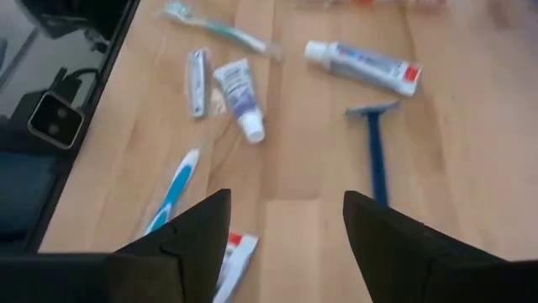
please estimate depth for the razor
8 inches.
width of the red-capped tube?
1 inch.
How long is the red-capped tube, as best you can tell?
4 inches.
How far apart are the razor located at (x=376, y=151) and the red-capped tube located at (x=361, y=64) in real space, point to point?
3 inches.
